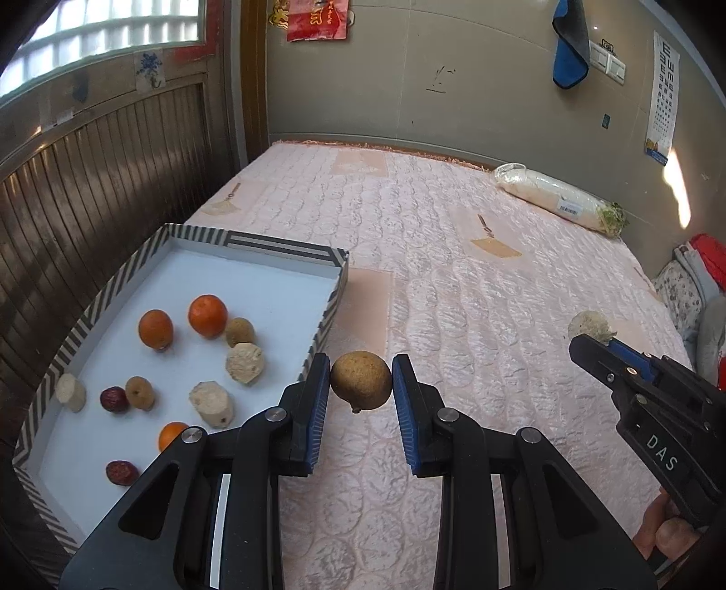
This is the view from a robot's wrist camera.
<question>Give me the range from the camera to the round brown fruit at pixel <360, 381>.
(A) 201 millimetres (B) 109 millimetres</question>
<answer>B</answer>
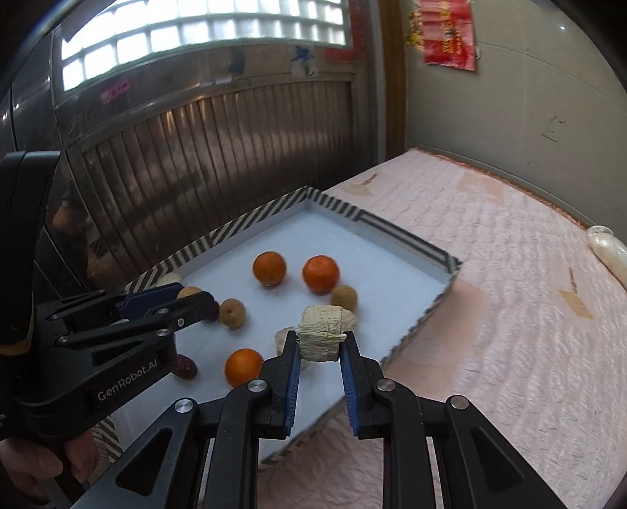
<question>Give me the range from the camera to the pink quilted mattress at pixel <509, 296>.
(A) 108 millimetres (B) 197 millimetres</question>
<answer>B</answer>
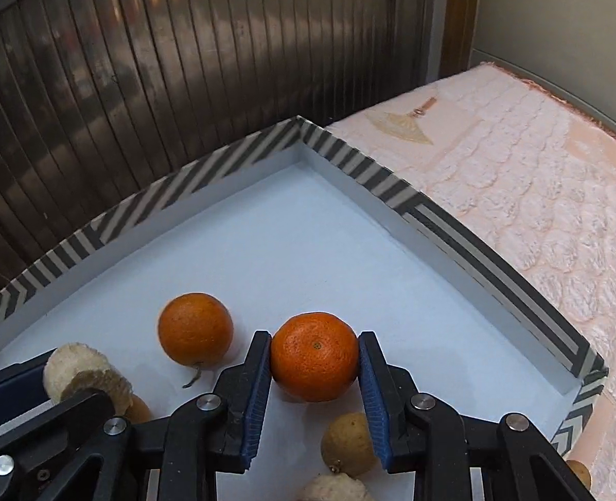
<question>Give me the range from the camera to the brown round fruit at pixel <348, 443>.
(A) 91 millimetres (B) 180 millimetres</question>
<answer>A</answer>
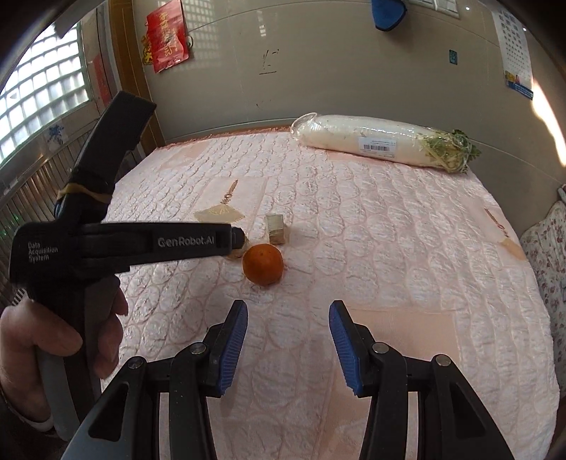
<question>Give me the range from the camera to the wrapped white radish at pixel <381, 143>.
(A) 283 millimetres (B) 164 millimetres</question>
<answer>A</answer>
